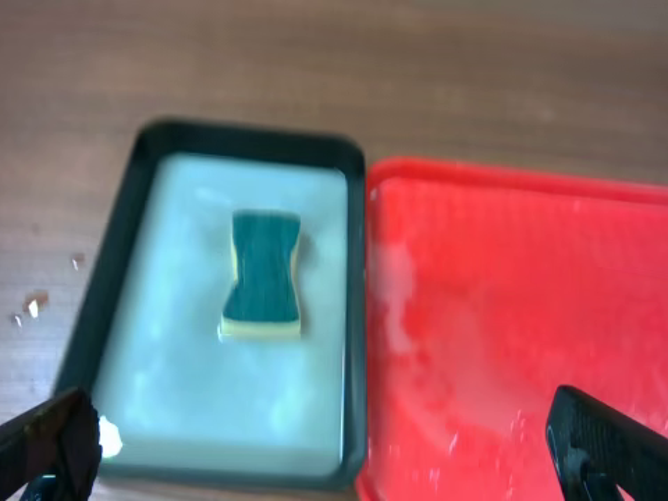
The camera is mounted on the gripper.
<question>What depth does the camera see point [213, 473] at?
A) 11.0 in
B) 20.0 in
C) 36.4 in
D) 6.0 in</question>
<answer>A</answer>
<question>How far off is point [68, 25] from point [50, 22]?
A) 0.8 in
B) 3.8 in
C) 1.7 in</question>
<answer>A</answer>
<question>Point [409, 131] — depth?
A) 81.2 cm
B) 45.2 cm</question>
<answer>B</answer>
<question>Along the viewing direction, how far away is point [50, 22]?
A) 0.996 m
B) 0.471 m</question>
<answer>B</answer>
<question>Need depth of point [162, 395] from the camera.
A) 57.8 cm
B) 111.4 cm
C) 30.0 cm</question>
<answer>C</answer>
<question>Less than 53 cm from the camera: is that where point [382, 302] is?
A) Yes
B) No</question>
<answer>A</answer>
